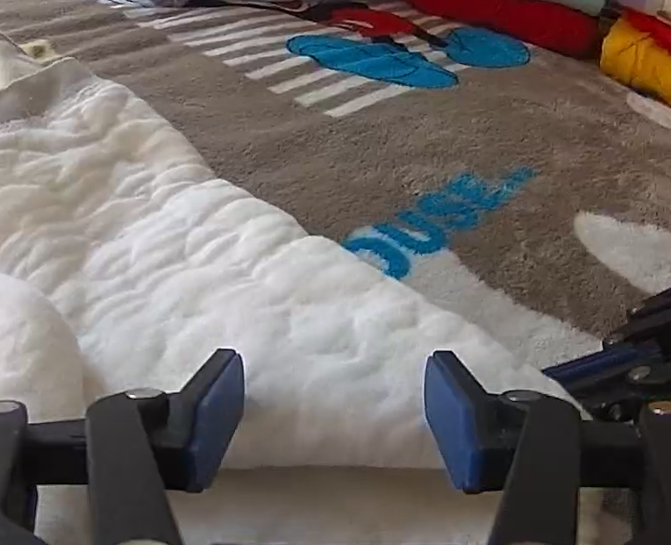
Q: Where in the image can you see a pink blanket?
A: can't see any pink blanket
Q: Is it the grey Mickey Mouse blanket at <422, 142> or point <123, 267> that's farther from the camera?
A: the grey Mickey Mouse blanket at <422, 142>
